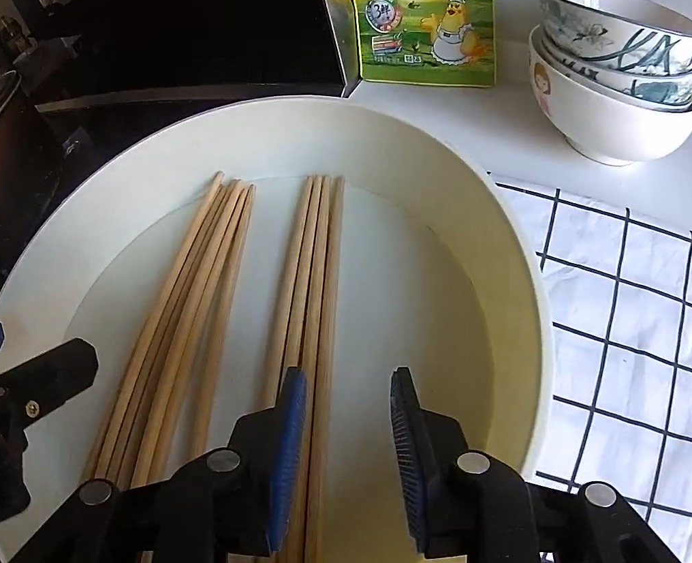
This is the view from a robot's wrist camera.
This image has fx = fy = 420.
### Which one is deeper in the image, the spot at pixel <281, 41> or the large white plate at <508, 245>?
The spot at pixel <281, 41>.

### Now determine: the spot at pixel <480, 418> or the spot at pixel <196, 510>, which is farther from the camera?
The spot at pixel <480, 418>.

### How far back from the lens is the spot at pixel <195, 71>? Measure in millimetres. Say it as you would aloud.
Three hundred ninety-two millimetres.

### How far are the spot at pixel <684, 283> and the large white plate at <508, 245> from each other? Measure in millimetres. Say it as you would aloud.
One hundred forty-three millimetres.

